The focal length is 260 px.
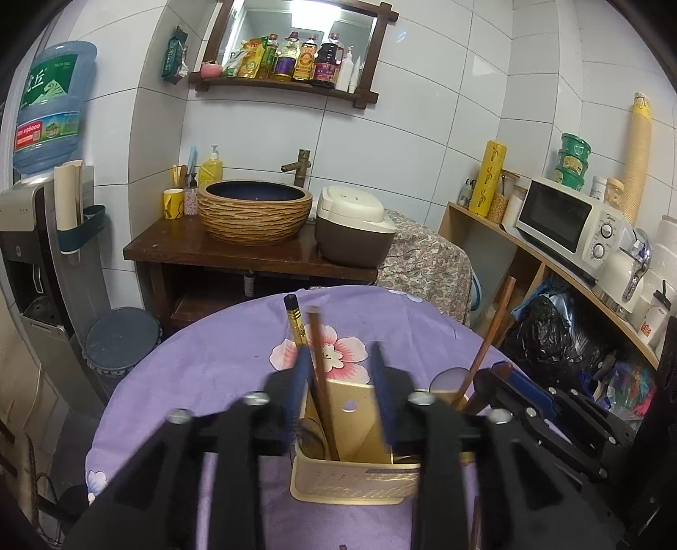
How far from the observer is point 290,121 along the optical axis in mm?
890

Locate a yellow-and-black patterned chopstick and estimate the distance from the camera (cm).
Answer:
[295, 322], 16.0 cm

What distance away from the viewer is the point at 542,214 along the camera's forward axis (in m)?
0.74

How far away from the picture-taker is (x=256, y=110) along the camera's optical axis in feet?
2.74

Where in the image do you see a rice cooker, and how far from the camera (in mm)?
[353,229], 655 mm

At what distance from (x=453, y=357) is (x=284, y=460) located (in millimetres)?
368

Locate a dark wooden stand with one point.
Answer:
[178, 246]

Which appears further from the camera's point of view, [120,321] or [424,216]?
[424,216]

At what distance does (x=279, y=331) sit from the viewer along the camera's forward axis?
1.438 feet

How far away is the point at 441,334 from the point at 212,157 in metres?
1.00

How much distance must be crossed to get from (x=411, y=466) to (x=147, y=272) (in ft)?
3.09

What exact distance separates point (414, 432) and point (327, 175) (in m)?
1.10

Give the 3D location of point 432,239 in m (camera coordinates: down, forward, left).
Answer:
(-0.142, 0.779, -0.296)

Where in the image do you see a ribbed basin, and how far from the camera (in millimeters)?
(254,212), 646 millimeters

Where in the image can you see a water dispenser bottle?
(51, 106)

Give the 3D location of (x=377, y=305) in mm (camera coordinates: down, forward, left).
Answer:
(46, 554, -82)

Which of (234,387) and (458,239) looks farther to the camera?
(458,239)

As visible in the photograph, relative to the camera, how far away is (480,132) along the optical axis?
3.324ft

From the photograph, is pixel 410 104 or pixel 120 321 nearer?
pixel 120 321

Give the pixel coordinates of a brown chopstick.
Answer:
(322, 381)

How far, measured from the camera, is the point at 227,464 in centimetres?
4.8

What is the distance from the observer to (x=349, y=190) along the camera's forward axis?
78.4cm

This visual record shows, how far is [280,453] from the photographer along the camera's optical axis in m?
0.06
